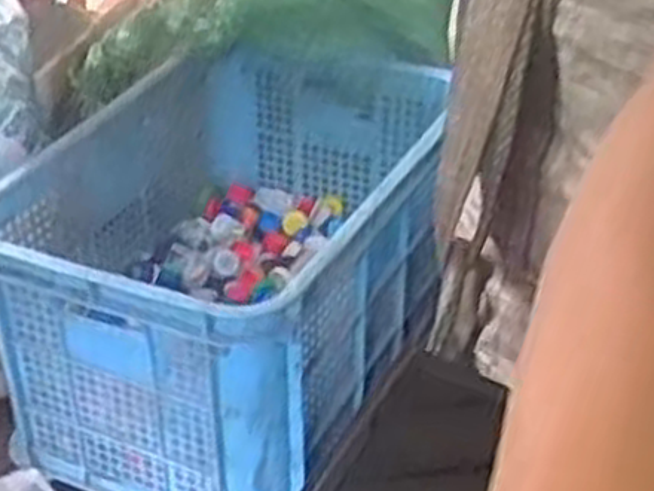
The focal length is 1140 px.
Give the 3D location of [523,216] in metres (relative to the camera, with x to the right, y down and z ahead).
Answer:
(0.145, -0.021, 0.871)

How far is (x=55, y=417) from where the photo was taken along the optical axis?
3.728ft

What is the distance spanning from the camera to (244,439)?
101.7 centimetres

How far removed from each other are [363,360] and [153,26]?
61.9 centimetres

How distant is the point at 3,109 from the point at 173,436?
17.32 inches

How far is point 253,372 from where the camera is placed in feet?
3.230

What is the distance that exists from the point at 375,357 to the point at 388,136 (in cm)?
32.1

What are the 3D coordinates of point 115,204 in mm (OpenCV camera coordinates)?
(-245, -47, 1300)

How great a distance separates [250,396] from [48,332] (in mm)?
221

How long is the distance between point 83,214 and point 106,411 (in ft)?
0.835

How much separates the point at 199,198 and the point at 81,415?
16.58 inches

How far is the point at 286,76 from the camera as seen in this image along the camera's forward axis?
1399 millimetres

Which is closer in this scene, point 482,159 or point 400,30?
point 482,159

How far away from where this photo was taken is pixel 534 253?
0.875 m

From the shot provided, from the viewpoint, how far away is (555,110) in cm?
80.0

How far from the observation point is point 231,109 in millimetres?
1448

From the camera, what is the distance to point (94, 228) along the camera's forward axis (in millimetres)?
1266

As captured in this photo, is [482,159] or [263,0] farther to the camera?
[263,0]

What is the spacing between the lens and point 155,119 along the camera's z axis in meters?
1.355

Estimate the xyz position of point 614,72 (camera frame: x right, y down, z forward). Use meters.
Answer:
(0.176, -0.107, 0.730)
